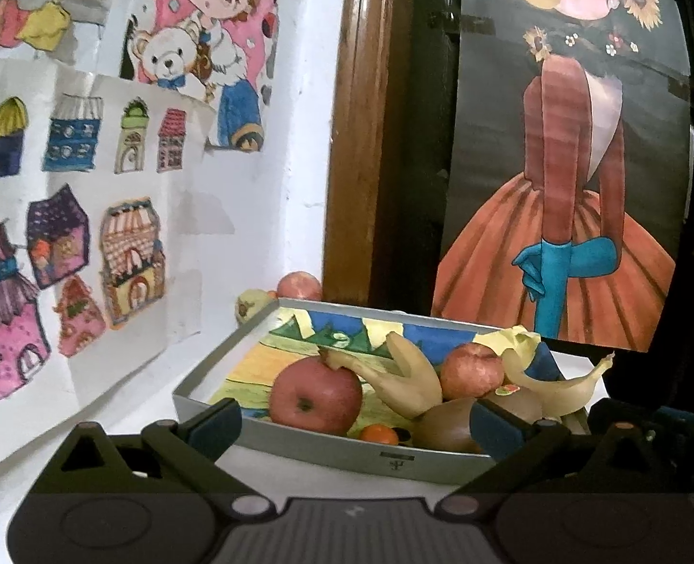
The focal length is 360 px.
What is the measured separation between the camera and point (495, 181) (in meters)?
0.667

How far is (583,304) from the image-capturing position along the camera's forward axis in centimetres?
67.6

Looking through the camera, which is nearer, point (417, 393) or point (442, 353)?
point (417, 393)

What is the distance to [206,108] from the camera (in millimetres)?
321

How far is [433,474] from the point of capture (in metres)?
0.225

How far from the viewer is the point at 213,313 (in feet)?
1.356

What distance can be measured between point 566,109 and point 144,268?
78.7 cm

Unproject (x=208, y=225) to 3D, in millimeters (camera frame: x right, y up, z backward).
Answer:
(-157, 66, -381)

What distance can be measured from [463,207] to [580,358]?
38.5cm

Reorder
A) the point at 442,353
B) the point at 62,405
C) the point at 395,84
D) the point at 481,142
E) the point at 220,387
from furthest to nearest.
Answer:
the point at 481,142
the point at 395,84
the point at 442,353
the point at 220,387
the point at 62,405

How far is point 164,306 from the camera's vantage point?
0.320 metres

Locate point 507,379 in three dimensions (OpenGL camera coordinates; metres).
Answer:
(0.163, -0.097, -0.326)

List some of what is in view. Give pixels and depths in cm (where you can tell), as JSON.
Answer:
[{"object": "large red apple", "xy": [316, 398], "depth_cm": 23.9}, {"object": "small orange fruit", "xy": [379, 434]}, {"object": "pale fruit", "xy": [251, 306], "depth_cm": 45.0}, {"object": "pale banana", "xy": [413, 378]}, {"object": "brown kiwi", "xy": [446, 427], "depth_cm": 23.0}]

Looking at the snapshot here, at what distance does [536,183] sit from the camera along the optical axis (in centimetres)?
64.4

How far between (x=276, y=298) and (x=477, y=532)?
451 millimetres

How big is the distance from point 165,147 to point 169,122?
24 millimetres

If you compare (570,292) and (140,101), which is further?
(570,292)

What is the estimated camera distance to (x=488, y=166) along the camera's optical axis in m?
0.662
